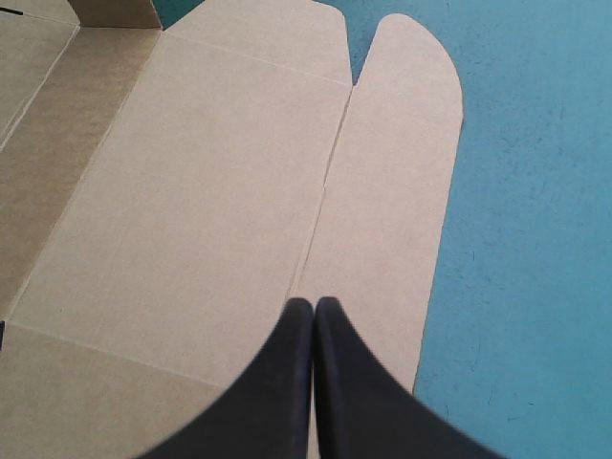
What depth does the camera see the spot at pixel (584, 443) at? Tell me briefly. 315mm or so.
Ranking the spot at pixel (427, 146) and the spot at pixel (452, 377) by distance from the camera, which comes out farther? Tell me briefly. The spot at pixel (427, 146), I'd say.
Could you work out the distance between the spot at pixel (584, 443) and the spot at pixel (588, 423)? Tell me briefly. ~13mm
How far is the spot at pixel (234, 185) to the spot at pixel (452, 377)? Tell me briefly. They're about 218mm apart.
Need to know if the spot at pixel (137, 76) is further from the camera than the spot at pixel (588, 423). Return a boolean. True
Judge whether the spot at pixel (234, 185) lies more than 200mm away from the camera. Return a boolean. True
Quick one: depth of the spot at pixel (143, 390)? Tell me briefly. 320mm, roughly.
